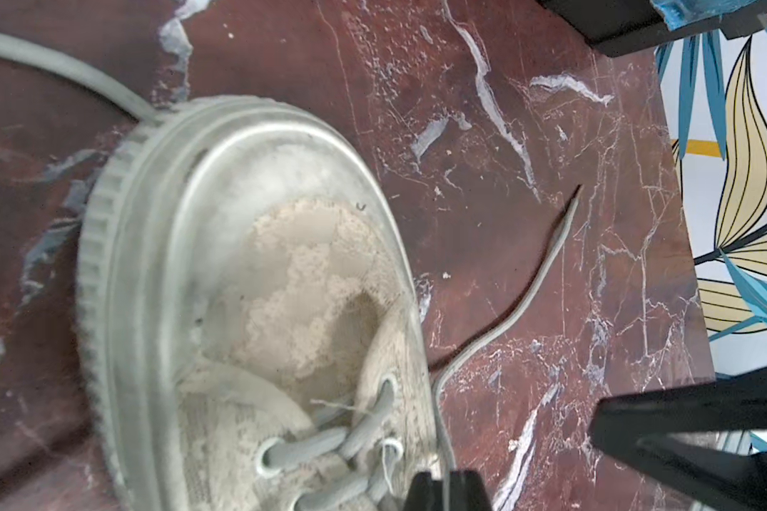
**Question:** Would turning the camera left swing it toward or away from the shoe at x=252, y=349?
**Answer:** toward

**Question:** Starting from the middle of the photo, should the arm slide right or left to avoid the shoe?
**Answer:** right

